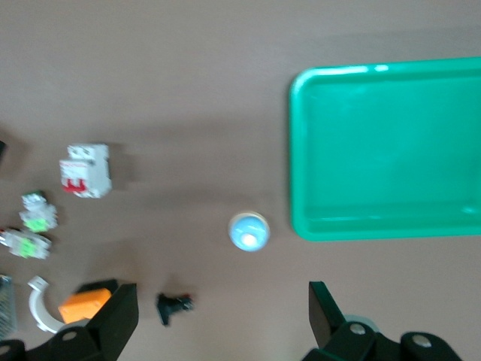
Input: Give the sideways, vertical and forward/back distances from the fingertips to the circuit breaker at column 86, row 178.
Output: 21.1 centimetres to the left; 3.5 centimetres up; 25.9 centimetres forward
